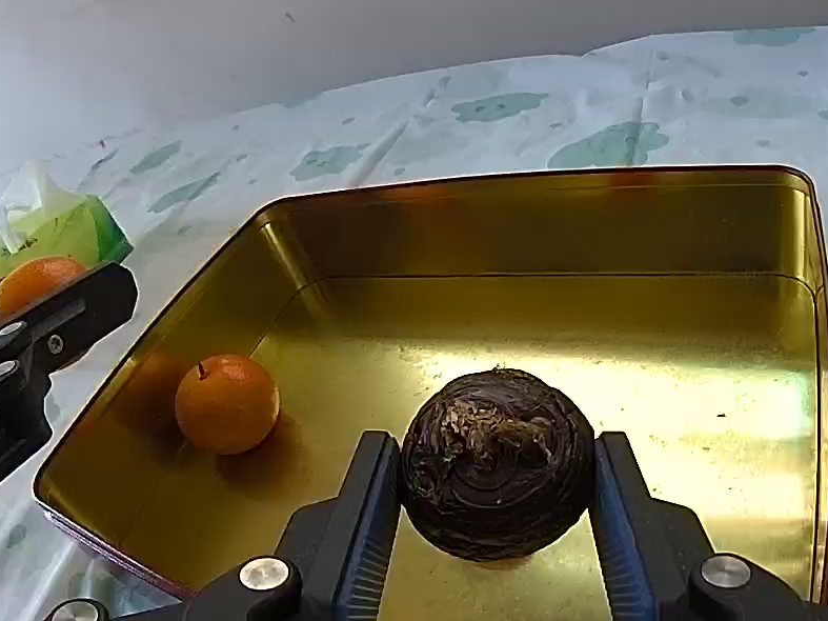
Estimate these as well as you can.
the dark fruit at (495, 451) width (real) (millimetres) = 34
